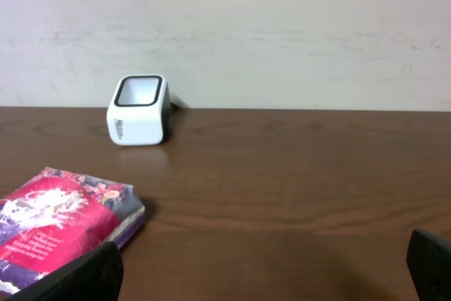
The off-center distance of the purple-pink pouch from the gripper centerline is 17.1 cm to the left.
